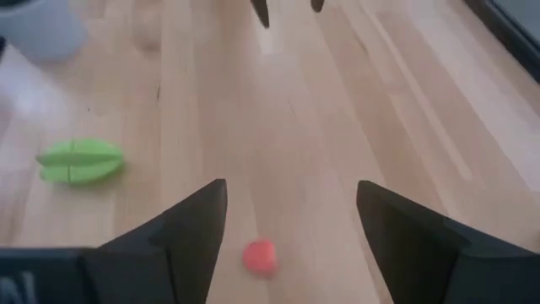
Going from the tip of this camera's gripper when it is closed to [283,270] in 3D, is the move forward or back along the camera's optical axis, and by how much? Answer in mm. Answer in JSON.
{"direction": "forward", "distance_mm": 141}

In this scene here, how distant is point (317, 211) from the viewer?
277 mm

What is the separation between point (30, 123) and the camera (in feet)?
1.121

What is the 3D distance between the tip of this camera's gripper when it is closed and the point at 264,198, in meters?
0.179

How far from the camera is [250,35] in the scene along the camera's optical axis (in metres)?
0.412

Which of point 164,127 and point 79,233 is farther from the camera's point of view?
point 164,127

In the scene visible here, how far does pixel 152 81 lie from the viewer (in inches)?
14.60

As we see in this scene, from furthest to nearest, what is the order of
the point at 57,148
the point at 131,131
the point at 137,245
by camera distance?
1. the point at 131,131
2. the point at 57,148
3. the point at 137,245

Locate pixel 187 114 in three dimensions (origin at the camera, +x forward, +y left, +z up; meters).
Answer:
(0.342, 0.102, 0.046)

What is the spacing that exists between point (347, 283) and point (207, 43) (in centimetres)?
35.8

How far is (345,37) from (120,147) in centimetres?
33.9

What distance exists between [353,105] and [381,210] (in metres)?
0.274

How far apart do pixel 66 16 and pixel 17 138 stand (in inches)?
7.07

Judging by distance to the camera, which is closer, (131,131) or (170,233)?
(170,233)

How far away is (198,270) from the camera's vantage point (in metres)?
0.078

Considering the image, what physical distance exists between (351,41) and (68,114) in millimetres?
394

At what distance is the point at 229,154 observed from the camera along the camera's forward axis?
12.27 inches

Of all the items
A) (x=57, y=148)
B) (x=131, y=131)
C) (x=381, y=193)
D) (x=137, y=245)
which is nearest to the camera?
(x=137, y=245)

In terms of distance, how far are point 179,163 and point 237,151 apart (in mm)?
66

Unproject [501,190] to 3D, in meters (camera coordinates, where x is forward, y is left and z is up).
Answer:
(0.281, -0.239, -0.040)

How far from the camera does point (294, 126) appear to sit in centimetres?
32.8

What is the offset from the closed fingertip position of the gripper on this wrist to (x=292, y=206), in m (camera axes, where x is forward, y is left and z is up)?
(0.171, -0.012, -0.037)

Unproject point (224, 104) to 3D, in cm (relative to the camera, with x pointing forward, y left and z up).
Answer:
(34.8, 5.8, 6.0)

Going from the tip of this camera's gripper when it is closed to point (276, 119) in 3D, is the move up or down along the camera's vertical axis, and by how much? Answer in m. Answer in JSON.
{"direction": "up", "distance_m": 0.057}

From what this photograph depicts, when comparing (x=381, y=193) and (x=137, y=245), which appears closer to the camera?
(x=137, y=245)

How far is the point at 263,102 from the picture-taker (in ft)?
1.139

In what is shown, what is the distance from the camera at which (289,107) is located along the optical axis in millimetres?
342
